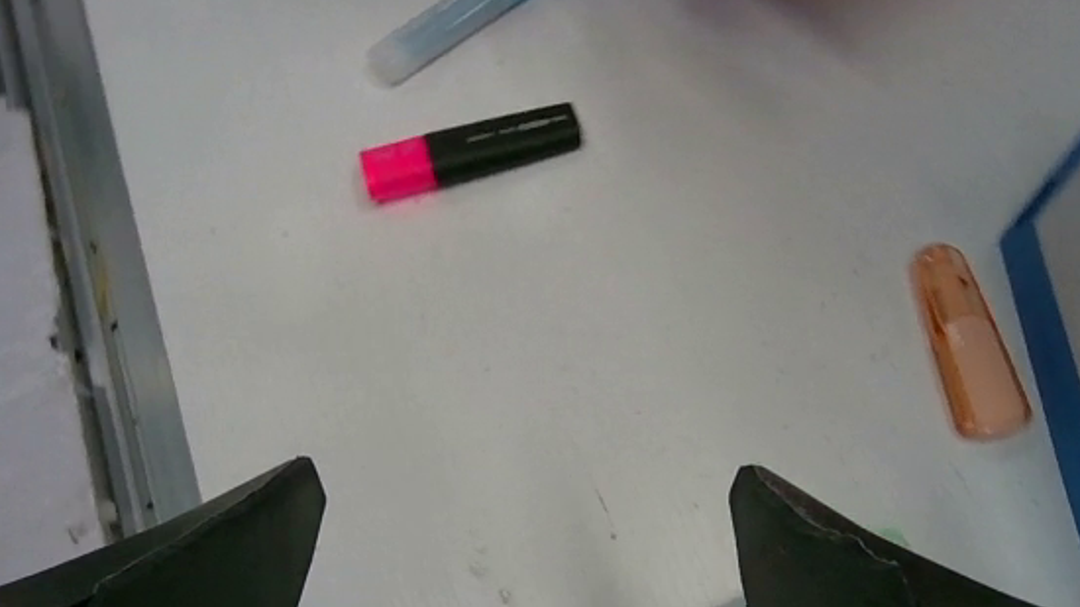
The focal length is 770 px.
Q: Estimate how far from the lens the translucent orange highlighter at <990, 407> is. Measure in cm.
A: 29.5
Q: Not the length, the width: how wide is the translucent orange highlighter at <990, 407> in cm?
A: 2.5
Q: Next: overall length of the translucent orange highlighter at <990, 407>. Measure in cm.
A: 8.6
